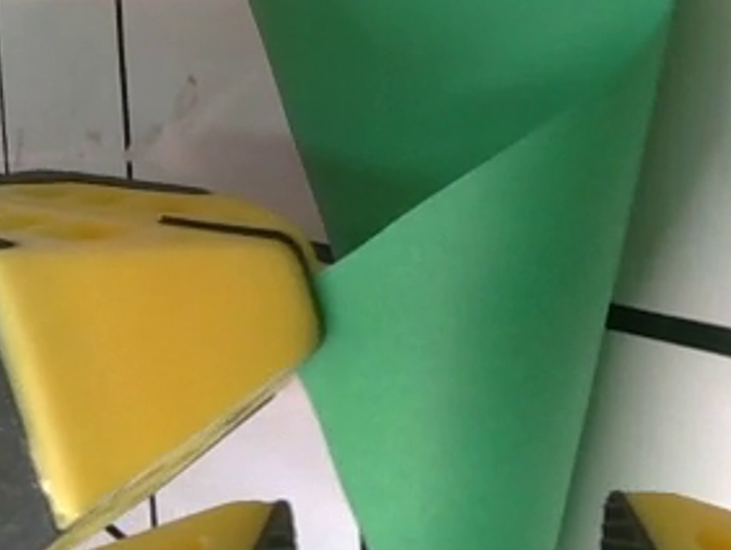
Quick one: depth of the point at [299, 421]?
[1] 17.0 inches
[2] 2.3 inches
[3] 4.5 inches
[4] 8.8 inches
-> 4
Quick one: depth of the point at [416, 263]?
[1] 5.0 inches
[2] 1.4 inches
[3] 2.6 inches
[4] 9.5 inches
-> 1
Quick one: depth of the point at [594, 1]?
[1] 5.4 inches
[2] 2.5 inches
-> 1
